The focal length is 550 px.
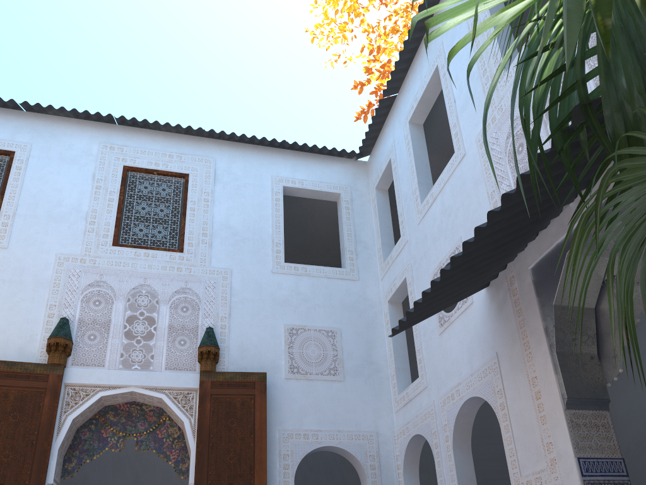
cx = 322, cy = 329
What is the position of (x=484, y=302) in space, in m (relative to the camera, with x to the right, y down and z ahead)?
(1.08, -0.19, 3.70)

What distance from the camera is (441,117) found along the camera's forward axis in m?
5.89

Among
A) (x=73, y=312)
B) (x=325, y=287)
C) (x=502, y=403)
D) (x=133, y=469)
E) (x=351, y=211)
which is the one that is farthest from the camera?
(x=133, y=469)

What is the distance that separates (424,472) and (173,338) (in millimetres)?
4101

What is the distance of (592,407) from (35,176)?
16.9 ft

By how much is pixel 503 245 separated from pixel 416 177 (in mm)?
2255

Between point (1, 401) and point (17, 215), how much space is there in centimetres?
182

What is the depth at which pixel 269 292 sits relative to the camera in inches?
211

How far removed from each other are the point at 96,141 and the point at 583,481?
5337 mm

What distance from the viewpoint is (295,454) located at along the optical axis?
4735 millimetres

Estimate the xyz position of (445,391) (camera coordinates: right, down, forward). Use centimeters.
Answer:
(92, 46, 415)

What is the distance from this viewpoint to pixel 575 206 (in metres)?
2.85

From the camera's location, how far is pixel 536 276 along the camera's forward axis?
315 cm

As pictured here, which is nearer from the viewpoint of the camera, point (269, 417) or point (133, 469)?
point (269, 417)

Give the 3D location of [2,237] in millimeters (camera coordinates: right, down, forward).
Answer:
(-2855, -826, 4927)

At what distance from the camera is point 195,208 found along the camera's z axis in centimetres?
556

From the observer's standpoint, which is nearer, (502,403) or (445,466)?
(502,403)

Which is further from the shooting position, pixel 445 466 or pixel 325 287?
pixel 325 287

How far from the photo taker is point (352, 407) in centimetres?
506

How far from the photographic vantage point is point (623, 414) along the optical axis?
6.68 meters

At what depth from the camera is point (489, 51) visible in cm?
384

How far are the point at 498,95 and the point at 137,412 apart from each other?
3.78 metres

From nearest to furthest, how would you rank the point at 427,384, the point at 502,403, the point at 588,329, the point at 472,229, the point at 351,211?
1. the point at 588,329
2. the point at 502,403
3. the point at 472,229
4. the point at 427,384
5. the point at 351,211
